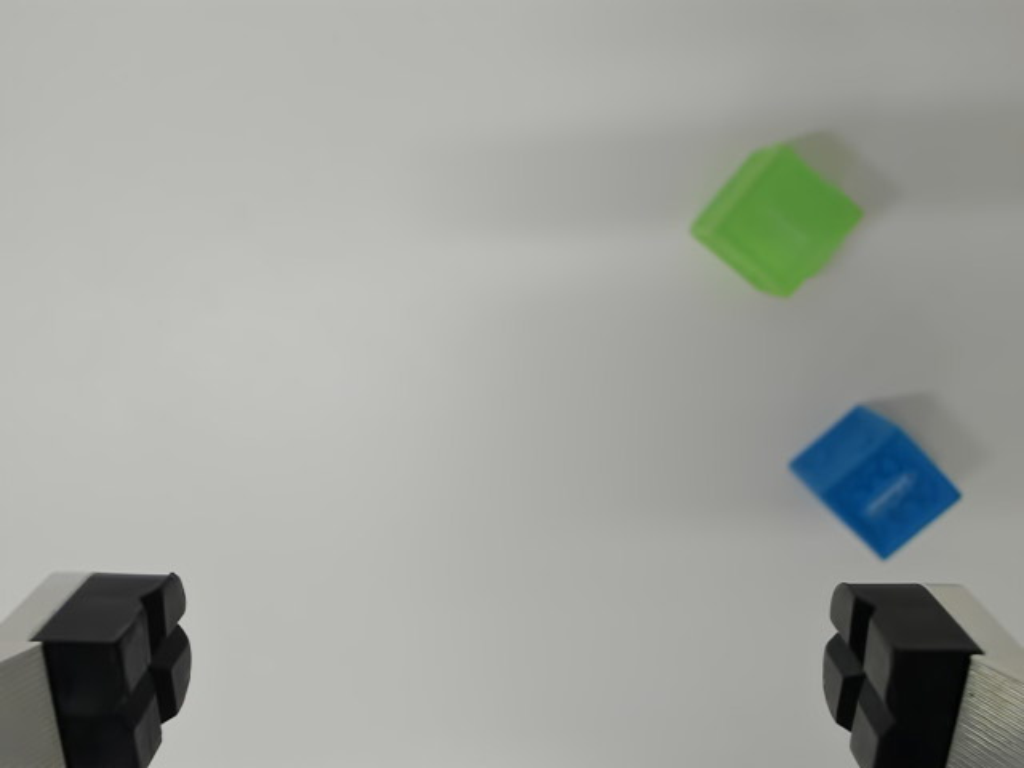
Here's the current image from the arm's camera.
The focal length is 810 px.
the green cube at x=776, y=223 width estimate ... 6.5 centimetres
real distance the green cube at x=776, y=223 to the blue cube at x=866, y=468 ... 13.8 centimetres
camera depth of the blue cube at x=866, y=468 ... 42.8 centimetres
